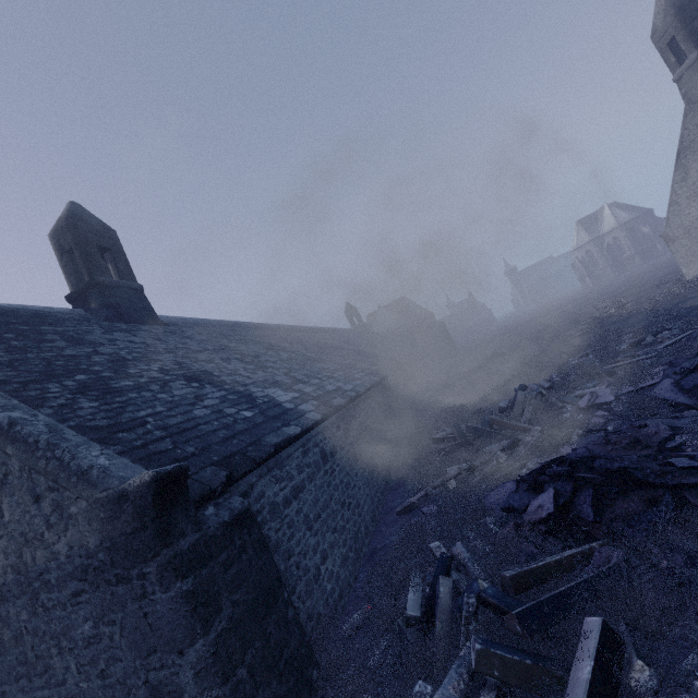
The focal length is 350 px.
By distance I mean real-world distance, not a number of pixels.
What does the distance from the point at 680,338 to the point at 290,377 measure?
1098cm

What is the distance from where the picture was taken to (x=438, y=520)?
609cm

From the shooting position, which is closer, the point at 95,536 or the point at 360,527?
the point at 95,536

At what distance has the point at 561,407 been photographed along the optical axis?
9711mm

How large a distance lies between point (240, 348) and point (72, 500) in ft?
29.7

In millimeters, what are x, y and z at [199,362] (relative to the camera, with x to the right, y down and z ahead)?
(-3918, 356, 9117)

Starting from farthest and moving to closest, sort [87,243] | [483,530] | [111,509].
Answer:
[87,243], [483,530], [111,509]

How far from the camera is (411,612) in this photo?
4.24 m

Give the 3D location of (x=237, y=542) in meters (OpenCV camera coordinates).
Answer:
(-1.24, 2.14, 3.86)

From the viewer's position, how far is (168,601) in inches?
125

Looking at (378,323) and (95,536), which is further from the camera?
(378,323)

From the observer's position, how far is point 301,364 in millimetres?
12664

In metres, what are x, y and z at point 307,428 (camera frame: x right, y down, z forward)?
(-0.83, 1.56, 6.91)

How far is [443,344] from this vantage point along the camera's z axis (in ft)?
176

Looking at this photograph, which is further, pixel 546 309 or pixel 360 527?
pixel 546 309

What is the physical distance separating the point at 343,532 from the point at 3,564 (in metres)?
4.80

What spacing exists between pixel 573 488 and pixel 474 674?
2.73 meters

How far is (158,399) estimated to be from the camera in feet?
20.2

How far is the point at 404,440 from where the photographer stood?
14.1 meters

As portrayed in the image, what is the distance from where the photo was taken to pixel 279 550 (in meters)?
4.95

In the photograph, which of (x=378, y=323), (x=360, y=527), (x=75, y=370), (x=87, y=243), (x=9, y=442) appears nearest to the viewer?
(x=9, y=442)

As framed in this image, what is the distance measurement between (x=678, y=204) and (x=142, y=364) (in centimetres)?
2761

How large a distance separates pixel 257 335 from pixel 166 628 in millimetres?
14695
